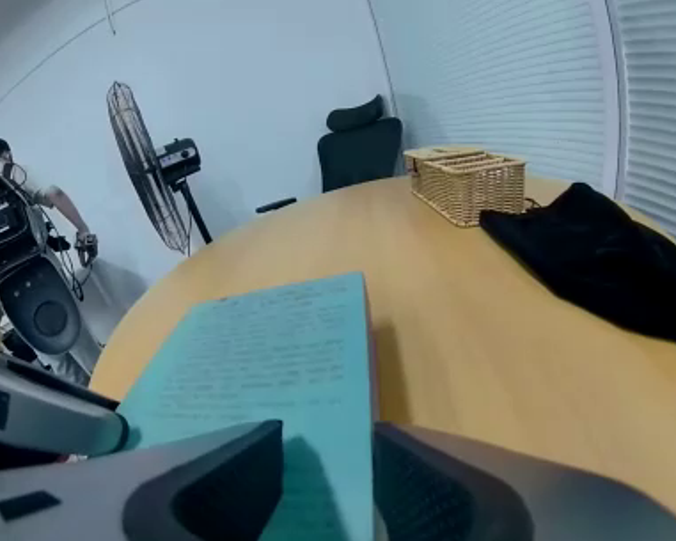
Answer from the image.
Comparing the spot at pixel (421, 304) and the spot at pixel (249, 362), the smaller distance from the camera belongs to the spot at pixel (249, 362).
The spot at pixel (169, 172) has a depth from the camera of 36.7 inches.
The camera depth at the teal book at (272, 357) is 5.3 inches.
As the crow flies, the teal book at (272, 357) to the spot at pixel (249, 362) is 0.5 inches.
